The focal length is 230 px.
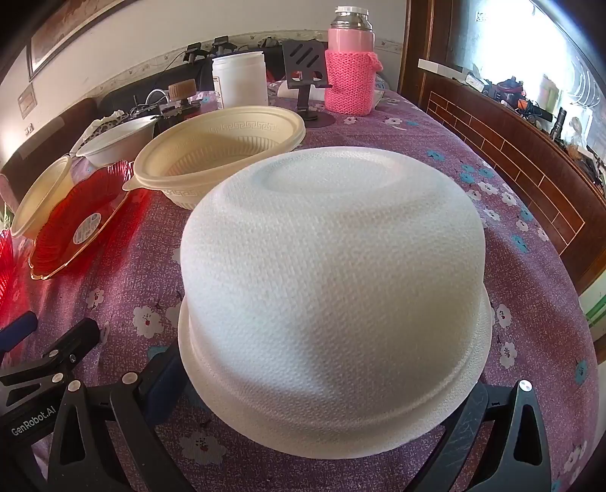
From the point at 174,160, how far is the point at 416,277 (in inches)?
8.69

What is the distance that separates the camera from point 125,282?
126 mm

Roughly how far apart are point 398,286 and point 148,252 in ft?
0.53

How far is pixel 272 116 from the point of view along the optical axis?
184 millimetres

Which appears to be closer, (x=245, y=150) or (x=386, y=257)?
(x=386, y=257)

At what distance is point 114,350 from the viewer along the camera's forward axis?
0.10m

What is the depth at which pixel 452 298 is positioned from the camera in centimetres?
4.7

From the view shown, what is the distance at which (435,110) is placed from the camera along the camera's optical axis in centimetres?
86.2

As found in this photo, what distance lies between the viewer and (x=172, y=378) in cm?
7.2

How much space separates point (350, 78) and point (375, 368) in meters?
0.34

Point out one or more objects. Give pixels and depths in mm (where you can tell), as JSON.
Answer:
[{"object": "white jar", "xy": [238, 79], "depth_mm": 252}, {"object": "pink knitted flask", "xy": [350, 68], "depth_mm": 230}, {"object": "upside-down white foam bowl", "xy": [333, 284], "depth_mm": 47}, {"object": "wooden ledge", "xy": [530, 159]}, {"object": "black stand", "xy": [306, 76], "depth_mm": 235}]

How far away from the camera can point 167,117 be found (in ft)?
0.64

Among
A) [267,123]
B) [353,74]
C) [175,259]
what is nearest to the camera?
[175,259]

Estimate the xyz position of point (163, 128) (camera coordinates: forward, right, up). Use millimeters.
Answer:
(207, -161, 157)

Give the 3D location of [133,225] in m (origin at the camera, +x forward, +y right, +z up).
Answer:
(0.160, -0.142, 0.030)

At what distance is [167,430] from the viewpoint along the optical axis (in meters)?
0.08

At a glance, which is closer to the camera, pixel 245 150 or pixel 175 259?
pixel 175 259

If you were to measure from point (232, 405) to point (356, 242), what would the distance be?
0.213ft
